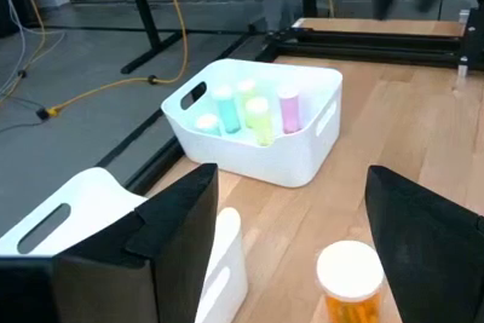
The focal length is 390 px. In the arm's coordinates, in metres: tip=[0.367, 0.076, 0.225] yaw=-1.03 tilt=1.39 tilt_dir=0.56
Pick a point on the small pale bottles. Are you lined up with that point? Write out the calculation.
Small pale bottles: pixel (249, 108)
Spot straight below the gripper: below the picture
Gap right in the picture ≈ -0.044 m
Gap up in the picture ≈ 0.336 m
Picture right, in the arm's axes = (cos(yaw), sin(yaw)) = (cos(-1.03), sin(-1.03)) = (0.515, -0.857)
Picture up, in the arm's axes = (-sin(yaw), cos(yaw)) = (0.857, 0.515)
Move = gap right · picture right + gap up · picture up = -0.044 · (0.515, -0.857) + 0.336 · (0.857, 0.515) = (0.265, 0.211) m
Goal = tip + move = (0.367, 0.076) + (0.265, 0.211) = (0.632, 0.287) m
Length of the move = √(0.265² + 0.211²) = 0.339 m
Lined up (within 0.02 m)? 0.339 ≥ 0.02, so no
